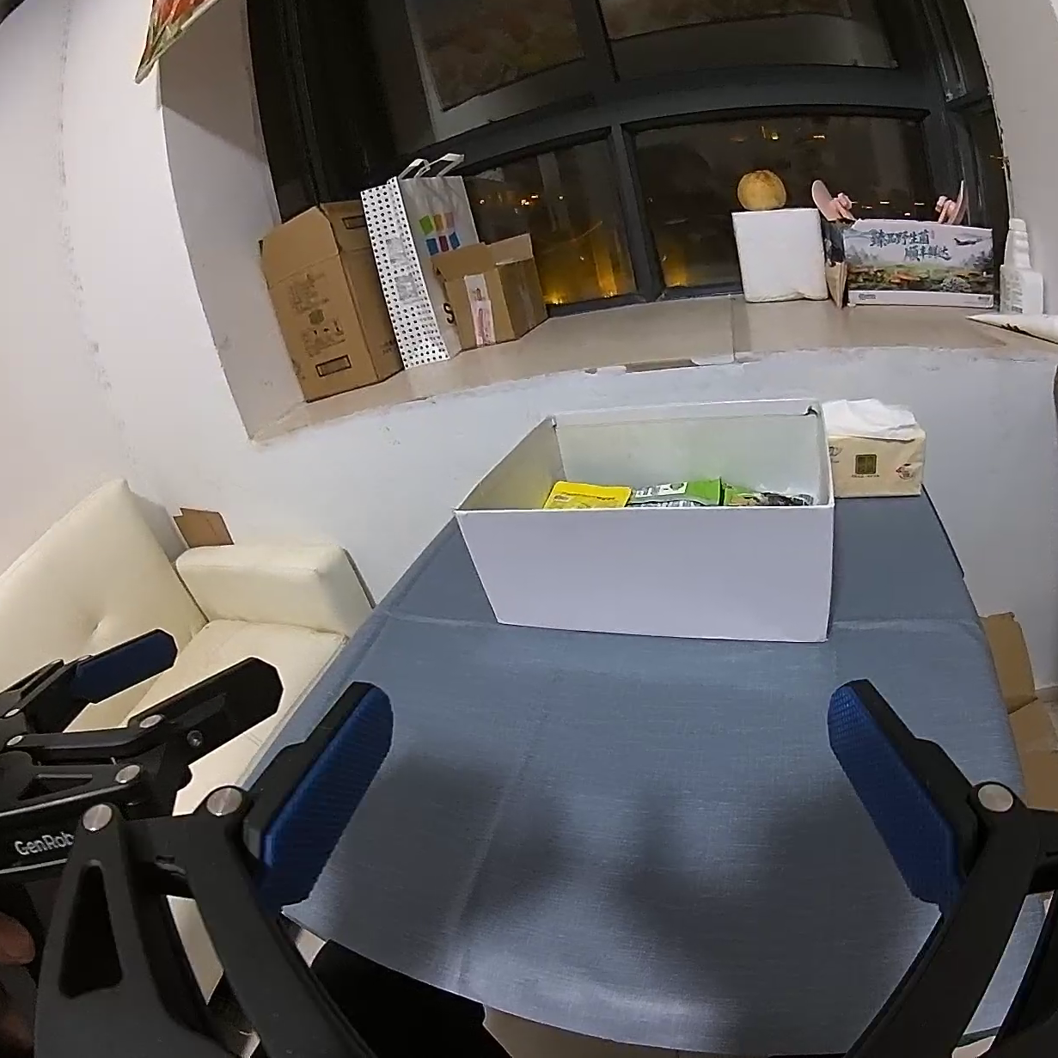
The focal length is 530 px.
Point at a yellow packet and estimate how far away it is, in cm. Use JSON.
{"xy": [564, 489], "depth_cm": 56.4}
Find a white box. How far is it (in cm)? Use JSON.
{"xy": [631, 571], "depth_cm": 38.2}
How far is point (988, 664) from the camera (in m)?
0.31
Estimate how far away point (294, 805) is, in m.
0.07
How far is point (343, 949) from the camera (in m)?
0.22
